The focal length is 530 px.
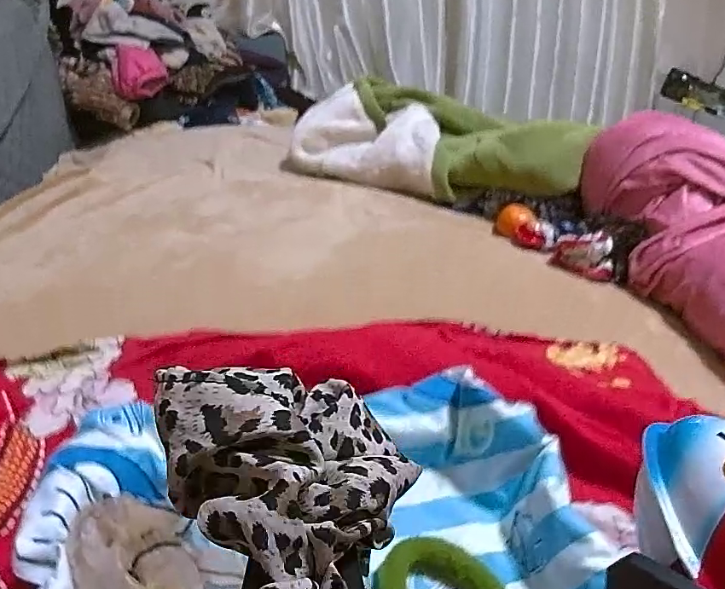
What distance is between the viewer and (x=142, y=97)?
143.1cm

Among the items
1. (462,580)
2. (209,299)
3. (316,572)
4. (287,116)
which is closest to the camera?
(316,572)

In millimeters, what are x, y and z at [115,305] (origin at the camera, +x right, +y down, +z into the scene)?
(-265, 3, 530)

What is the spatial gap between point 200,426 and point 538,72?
9.233ft

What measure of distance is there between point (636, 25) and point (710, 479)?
3.132 metres

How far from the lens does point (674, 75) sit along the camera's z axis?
2521 mm

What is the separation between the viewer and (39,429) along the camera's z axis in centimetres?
33.7

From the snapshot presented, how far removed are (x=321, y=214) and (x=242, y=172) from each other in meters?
0.292

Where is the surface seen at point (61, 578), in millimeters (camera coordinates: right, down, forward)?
(-148, 133, 200)

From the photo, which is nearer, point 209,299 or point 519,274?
point 209,299

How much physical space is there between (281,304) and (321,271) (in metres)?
0.094

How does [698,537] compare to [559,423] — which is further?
[559,423]

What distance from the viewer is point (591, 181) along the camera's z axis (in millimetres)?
752

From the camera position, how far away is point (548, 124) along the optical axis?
81.5 centimetres

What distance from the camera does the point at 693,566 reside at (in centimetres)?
9.1

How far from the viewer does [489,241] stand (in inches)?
29.92

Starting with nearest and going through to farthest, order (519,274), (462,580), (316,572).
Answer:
(316,572) → (462,580) → (519,274)

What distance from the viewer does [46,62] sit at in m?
1.232

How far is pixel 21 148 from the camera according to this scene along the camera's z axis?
106.5 centimetres

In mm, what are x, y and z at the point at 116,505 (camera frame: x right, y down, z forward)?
(-126, 103, 233)

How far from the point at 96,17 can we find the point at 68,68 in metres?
0.270

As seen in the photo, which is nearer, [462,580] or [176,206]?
[462,580]

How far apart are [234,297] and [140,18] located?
5.014 ft
